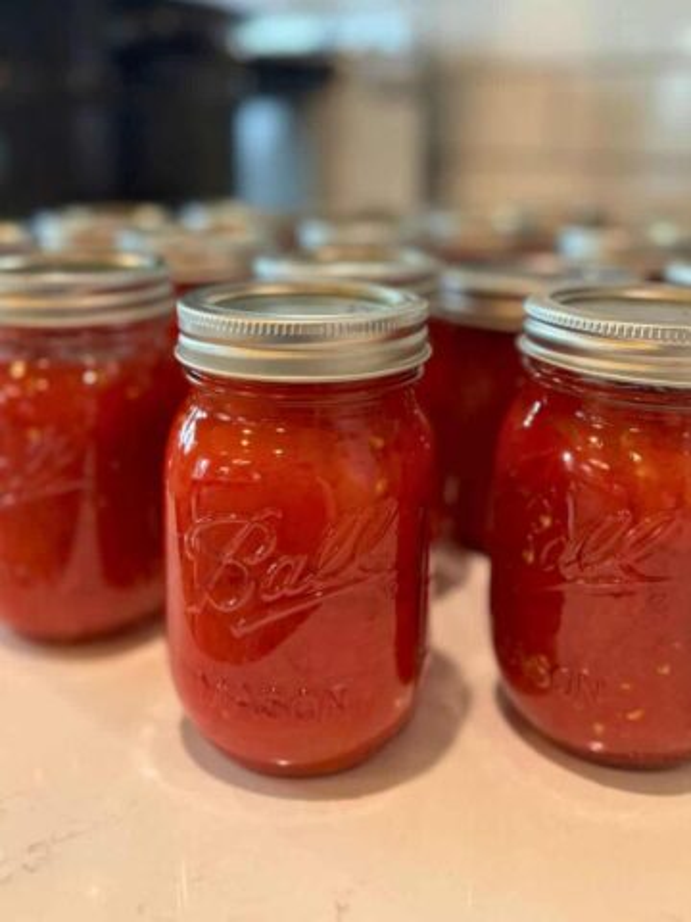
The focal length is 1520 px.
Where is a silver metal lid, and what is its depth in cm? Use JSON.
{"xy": [302, 331], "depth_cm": 41.4}
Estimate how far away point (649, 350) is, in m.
0.420
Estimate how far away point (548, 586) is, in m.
0.454
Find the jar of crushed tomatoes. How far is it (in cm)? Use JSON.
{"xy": [298, 521], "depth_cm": 42.3}
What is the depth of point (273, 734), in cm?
44.3
